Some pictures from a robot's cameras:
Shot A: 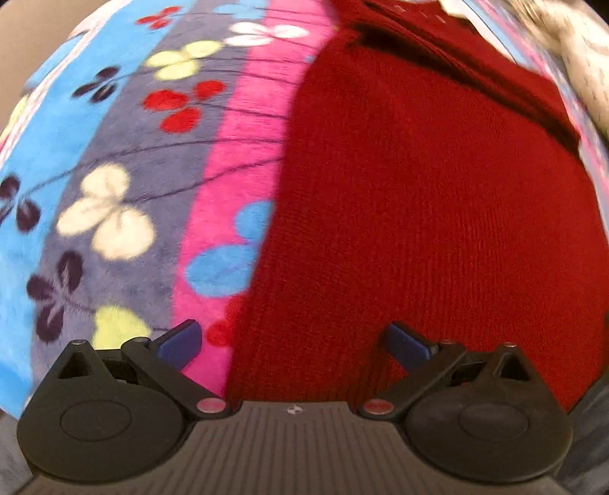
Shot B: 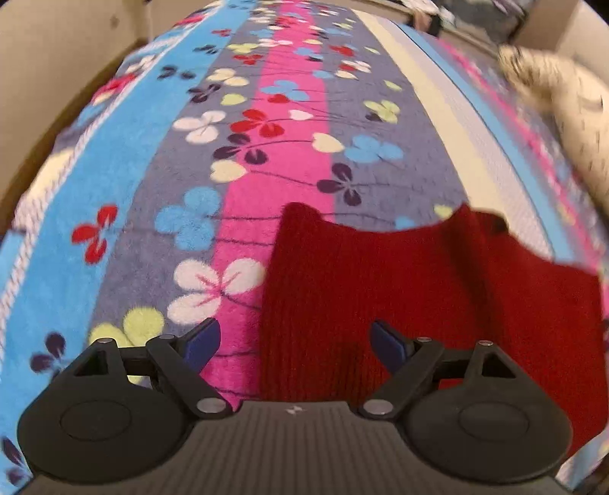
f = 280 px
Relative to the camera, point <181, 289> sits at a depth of 8.6 inches.
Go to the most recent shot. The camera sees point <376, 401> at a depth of 2.4 inches.
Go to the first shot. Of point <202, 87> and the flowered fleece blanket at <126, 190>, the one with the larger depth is point <202, 87>.
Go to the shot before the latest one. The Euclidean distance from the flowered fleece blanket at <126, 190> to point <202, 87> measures 4.0 inches.
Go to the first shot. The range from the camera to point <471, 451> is 1.5 inches.
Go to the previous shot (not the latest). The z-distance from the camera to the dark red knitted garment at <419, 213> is 6.6 inches.
